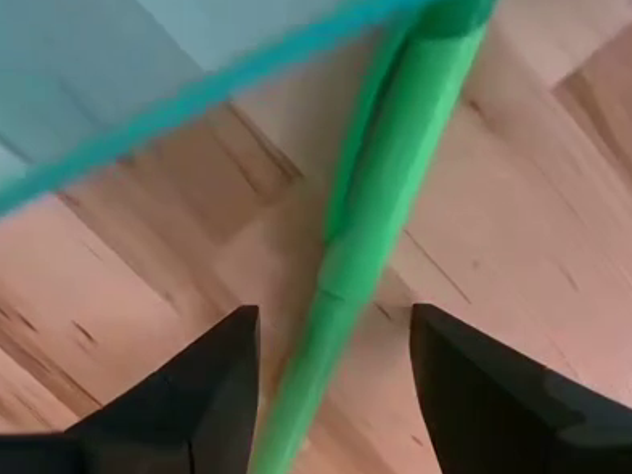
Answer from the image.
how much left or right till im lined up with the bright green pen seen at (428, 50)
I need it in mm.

Right 13 mm

